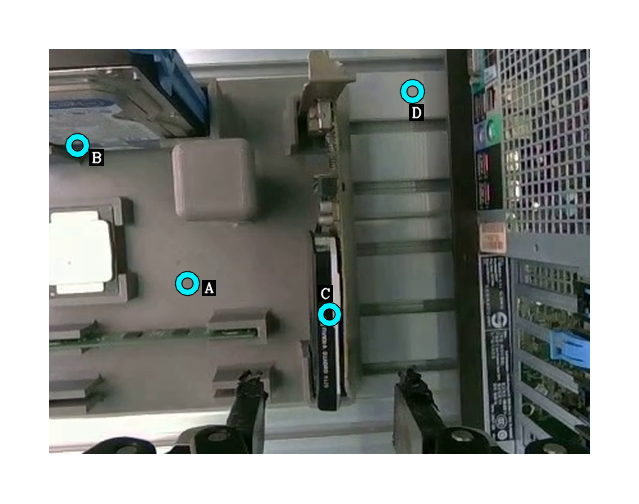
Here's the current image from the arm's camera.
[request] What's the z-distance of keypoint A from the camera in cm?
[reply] 32.1
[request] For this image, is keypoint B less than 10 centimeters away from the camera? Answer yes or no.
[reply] No
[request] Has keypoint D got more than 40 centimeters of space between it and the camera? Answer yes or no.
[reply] No
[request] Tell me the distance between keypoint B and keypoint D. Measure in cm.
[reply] 20.9
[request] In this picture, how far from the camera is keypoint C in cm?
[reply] 25.1
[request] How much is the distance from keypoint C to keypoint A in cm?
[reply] 11.4
